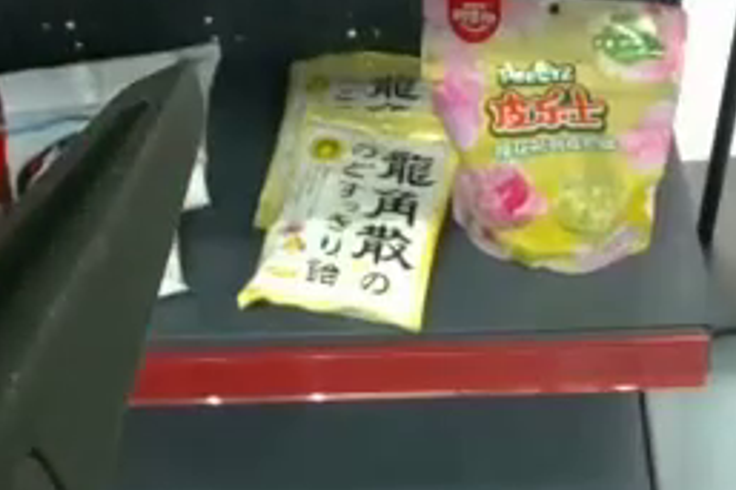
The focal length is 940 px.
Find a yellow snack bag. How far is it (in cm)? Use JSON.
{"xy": [551, 67], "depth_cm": 60.7}
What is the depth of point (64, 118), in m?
0.737
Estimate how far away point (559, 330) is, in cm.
65.4
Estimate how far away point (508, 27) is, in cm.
60.8
